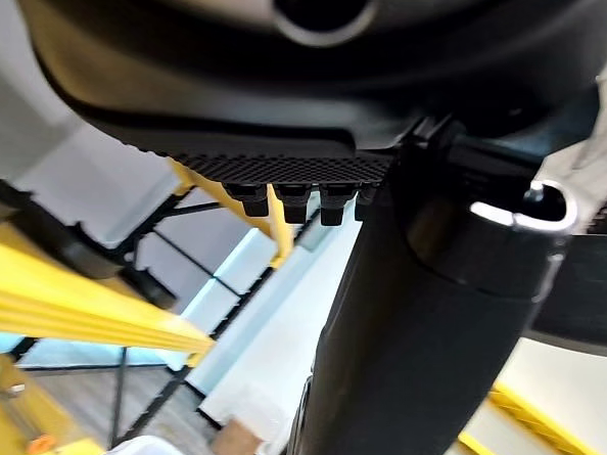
the spot at pixel 274,119 depth value:
2 inches
the spot at pixel 532,290 or the spot at pixel 586,286 farther away:
the spot at pixel 586,286
Euclidean distance the spot at pixel 302,414 to the spot at pixel 312,99:
3 inches
front-most of the spot at pixel 312,99, the spot at pixel 302,414:
the spot at pixel 312,99
the spot at pixel 170,196 vs the spot at pixel 362,294 nearer:
the spot at pixel 362,294
